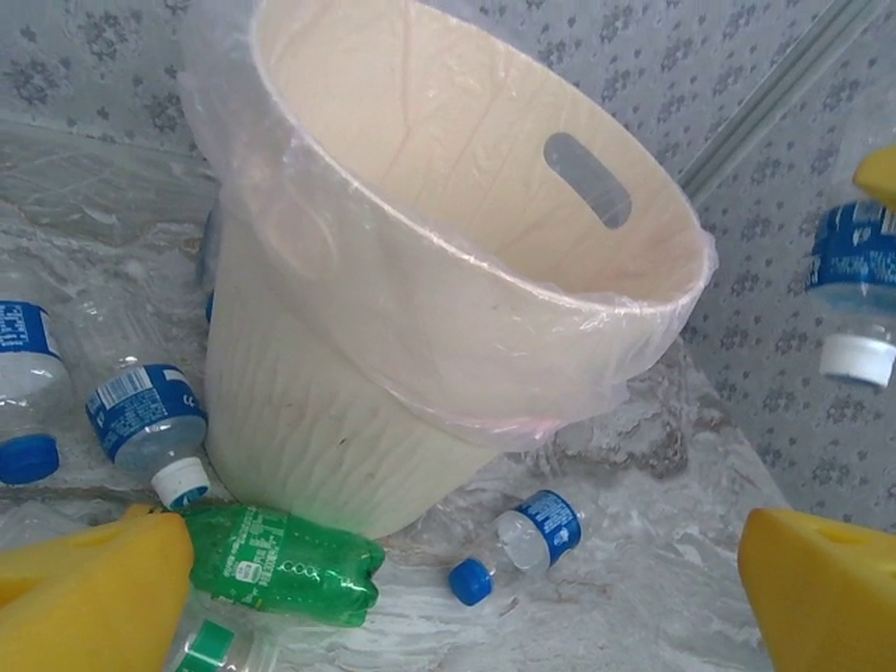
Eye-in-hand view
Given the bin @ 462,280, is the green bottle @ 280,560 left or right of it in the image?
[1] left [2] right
[1]
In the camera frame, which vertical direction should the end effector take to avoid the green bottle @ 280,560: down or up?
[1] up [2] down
[1]
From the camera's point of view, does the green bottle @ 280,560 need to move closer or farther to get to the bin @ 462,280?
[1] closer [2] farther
[1]
